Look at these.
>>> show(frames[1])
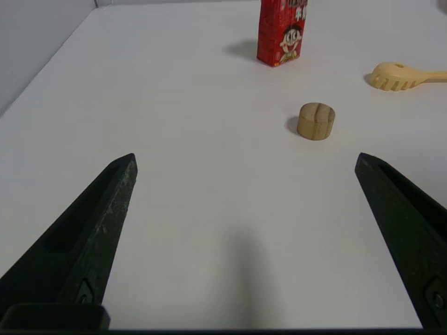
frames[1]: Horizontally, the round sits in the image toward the right.
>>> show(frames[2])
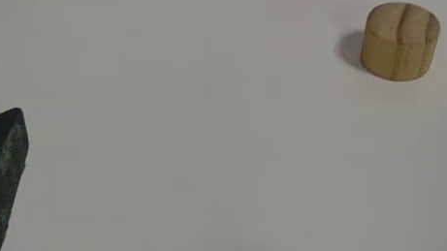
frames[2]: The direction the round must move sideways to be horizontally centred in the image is left.
